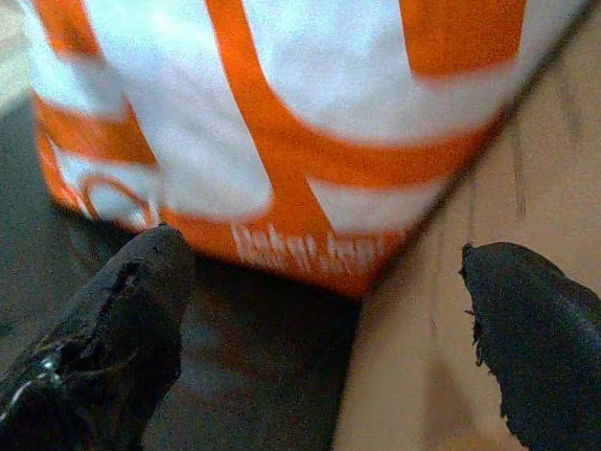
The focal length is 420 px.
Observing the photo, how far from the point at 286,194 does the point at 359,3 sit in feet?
0.37

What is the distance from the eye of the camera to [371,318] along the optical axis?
296mm

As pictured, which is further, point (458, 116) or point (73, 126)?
point (73, 126)

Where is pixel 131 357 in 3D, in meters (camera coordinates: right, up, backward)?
(-0.028, -0.021, -0.068)

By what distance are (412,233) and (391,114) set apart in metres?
0.10

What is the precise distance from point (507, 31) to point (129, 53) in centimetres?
18.1

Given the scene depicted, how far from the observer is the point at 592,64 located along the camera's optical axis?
16.4 cm

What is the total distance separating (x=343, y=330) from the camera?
0.33 meters

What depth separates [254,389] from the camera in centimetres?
28.5

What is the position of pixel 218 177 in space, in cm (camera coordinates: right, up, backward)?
(-5.0, 2.9, -25.3)

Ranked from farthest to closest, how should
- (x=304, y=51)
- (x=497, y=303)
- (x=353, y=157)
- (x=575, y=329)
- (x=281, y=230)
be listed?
(x=281, y=230) → (x=353, y=157) → (x=304, y=51) → (x=497, y=303) → (x=575, y=329)

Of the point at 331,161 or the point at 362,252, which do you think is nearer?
the point at 331,161

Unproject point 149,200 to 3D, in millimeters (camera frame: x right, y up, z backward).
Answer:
(-103, 17, -284)

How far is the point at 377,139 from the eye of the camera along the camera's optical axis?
21.2cm

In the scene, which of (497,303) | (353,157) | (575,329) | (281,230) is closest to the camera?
(575,329)

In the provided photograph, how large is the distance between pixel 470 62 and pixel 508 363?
0.14 metres

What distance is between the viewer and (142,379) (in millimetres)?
71

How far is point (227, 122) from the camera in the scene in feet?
0.73

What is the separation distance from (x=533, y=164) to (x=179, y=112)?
0.18 m

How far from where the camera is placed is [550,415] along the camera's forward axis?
2.79 inches

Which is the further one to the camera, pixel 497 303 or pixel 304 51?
pixel 304 51

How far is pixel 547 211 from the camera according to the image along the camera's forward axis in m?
0.15

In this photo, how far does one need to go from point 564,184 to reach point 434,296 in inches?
3.36
